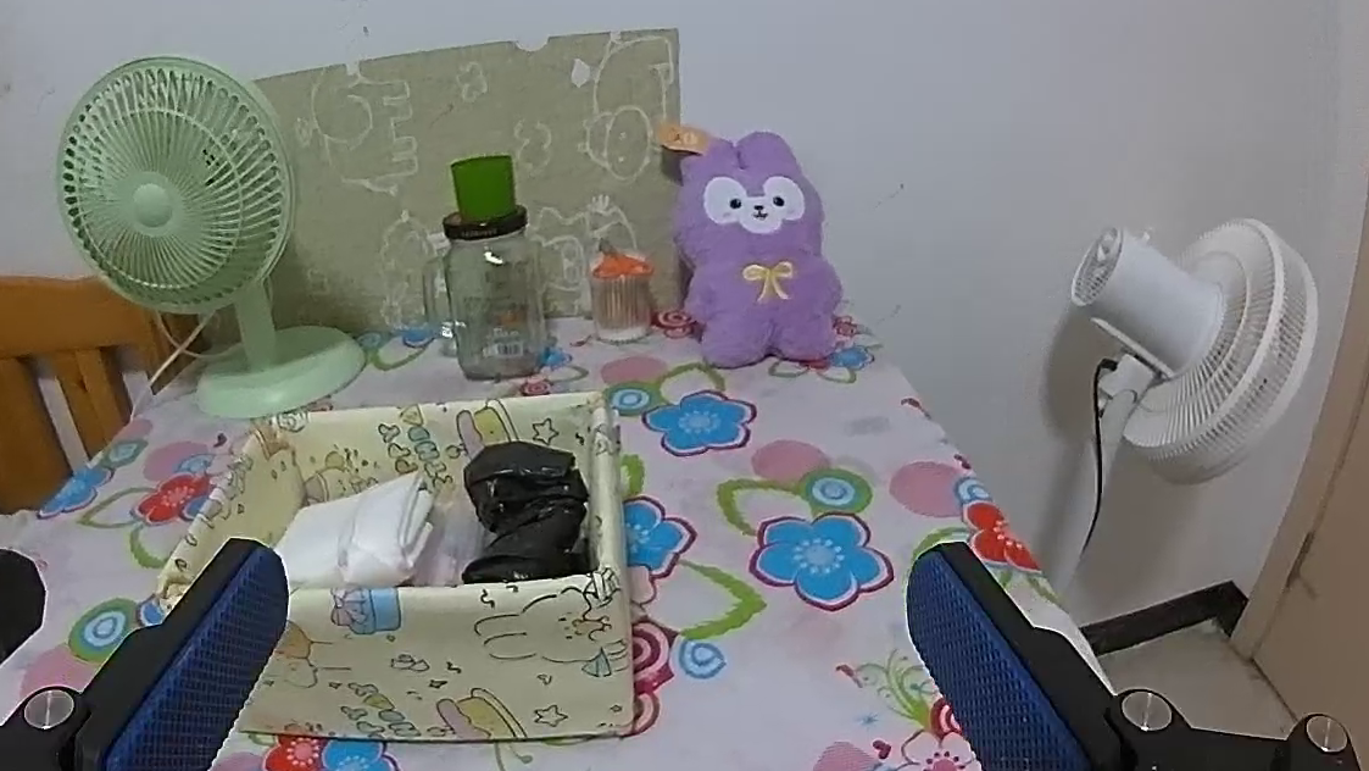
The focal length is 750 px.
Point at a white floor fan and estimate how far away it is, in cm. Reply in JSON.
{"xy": [1220, 326], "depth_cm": 54.4}
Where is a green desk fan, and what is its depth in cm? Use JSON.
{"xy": [177, 199], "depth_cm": 50.0}
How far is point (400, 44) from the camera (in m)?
0.676
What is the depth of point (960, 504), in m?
0.421
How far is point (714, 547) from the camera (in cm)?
41.6
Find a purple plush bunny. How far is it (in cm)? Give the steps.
Location: (767, 293)
Endpoints: (688, 260), (821, 241)
Size in pixels = √((821 - 688)² + (260 - 241)²) = 134 px
Physical size ≈ 11.9 cm
Distance = focal length · physical size / size in pixels = 750 · 11.9 / 134 = 66.6 cm
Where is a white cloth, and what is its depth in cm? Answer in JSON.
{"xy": [360, 541], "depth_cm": 32.3}
